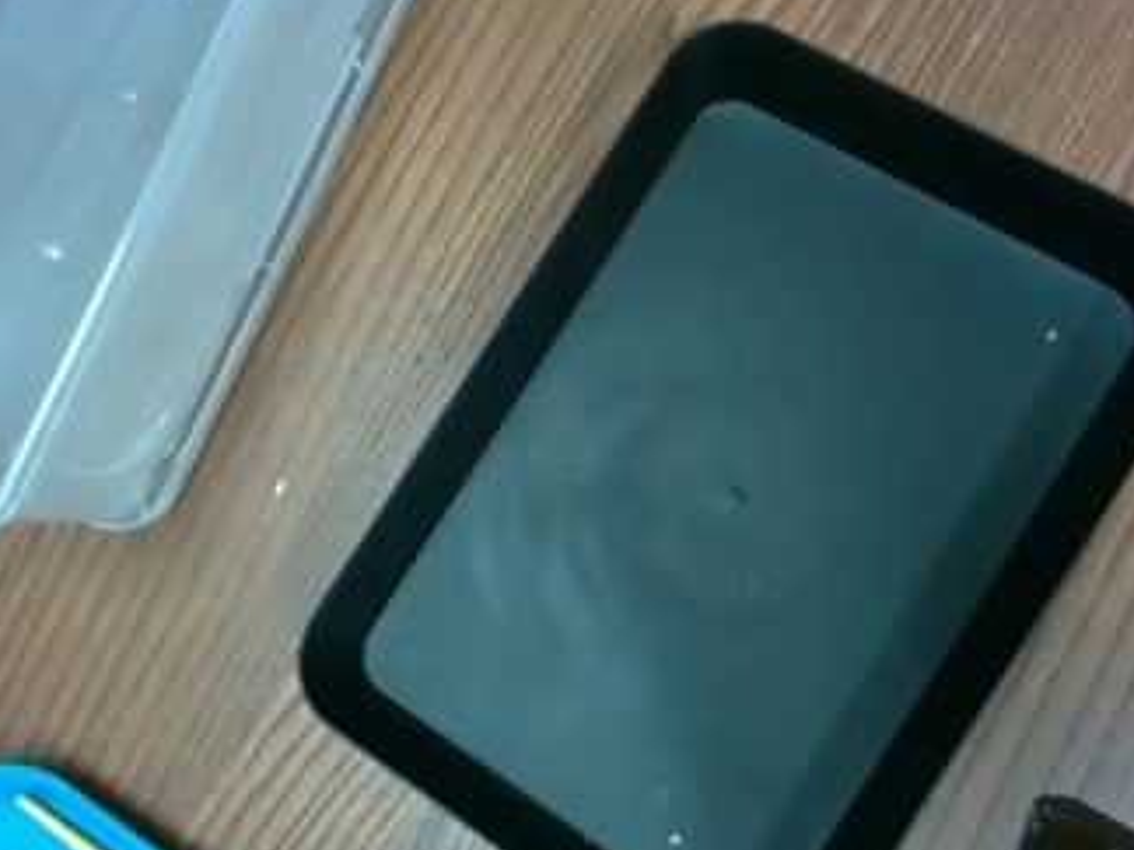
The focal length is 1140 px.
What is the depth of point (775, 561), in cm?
38.2
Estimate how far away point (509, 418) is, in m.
0.407
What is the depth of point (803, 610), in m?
0.378
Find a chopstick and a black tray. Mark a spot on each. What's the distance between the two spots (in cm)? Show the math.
Chopstick: pixel (64, 830), depth ≈ 41.5 cm
Black tray: pixel (873, 355), depth ≈ 38.4 cm
Offset in the image plane ≈ 33.3 cm
Depth offset = 41.5 − 38.4 = 3.1 cm
Total distance = √(offset in the image plane² + depth offset²) = √(33.3² + 3.1²) = 33.4 cm
